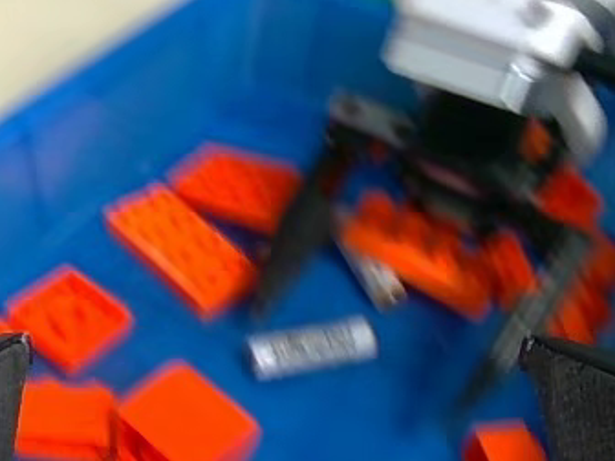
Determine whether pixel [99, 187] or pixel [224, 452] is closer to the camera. pixel [224, 452]
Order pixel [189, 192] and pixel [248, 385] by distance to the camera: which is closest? pixel [248, 385]
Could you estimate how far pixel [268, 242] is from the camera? 28.3 cm
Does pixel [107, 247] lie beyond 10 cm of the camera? yes
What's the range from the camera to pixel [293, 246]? 27.5 cm
